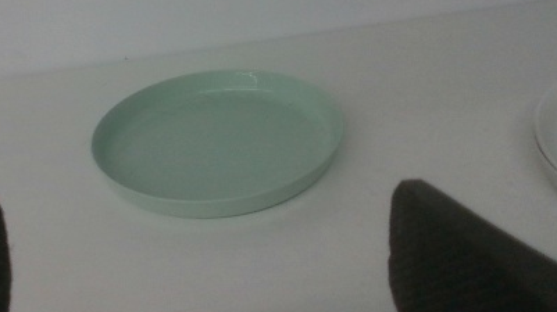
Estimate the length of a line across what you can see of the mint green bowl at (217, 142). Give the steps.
Real size ≈ 17.6 cm
Edges: (92, 144), (336, 144)
Apparent size = 336 - 92 = 244 px
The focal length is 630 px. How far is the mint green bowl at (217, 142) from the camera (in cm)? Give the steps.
Depth = focal length × real size / apparent size = 630 × 17.6 / 244 = 45.4 cm
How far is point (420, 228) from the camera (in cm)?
10.5
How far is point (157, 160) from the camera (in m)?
0.455
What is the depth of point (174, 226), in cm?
38.5
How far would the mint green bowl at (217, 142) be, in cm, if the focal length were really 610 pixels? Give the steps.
Depth = focal length × real size / apparent size = 610 × 17.6 / 244 = 44.0 cm
